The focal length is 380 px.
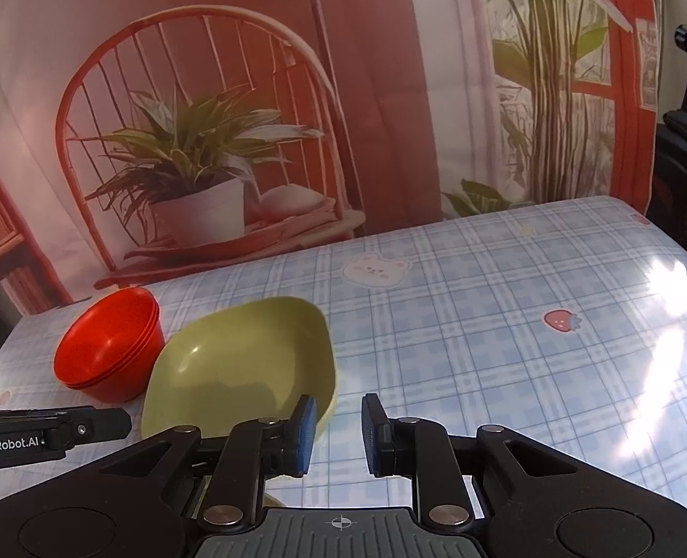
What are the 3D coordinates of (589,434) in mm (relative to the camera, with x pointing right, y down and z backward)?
(156, 94, -191)

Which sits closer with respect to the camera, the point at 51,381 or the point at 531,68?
the point at 51,381

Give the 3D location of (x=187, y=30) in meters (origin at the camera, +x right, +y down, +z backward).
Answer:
(-0.184, -0.306, -0.365)

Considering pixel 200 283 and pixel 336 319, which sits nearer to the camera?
pixel 336 319

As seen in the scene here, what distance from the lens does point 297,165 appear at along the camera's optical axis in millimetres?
501

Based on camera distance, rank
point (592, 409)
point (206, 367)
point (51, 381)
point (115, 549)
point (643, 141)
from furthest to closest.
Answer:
point (643, 141) > point (51, 381) > point (206, 367) > point (592, 409) > point (115, 549)

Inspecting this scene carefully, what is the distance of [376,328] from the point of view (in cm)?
31.0

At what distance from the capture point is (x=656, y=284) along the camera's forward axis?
26.8 cm

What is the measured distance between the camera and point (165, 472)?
6.3cm

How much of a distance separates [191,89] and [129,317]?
0.29 metres

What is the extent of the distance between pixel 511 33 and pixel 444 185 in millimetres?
245

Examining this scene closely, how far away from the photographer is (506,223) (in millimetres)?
395

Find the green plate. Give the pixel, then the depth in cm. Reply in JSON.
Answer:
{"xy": [237, 365], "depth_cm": 30.2}

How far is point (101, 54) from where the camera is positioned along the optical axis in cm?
36.1

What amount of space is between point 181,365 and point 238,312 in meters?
0.07

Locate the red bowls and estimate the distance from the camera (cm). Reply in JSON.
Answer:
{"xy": [109, 344], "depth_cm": 33.5}

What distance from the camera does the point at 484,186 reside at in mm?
525

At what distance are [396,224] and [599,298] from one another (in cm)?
34.1

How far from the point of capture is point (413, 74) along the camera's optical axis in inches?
16.85
